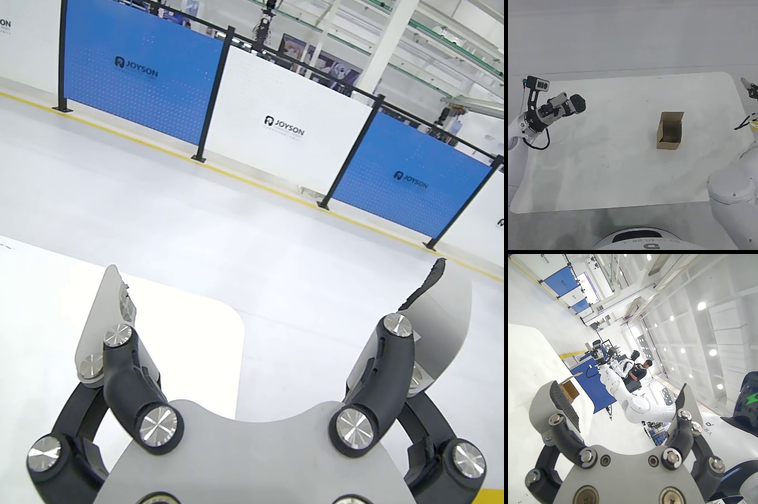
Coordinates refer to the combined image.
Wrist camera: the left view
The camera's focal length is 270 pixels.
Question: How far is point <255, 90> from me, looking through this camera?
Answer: 210.2 centimetres

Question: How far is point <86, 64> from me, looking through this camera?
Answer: 200.7 centimetres

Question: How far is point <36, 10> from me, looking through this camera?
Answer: 179.4 centimetres

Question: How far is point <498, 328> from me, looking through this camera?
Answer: 201.3 centimetres

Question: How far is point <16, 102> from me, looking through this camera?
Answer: 222.0 centimetres

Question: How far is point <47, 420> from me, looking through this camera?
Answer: 24.3 centimetres

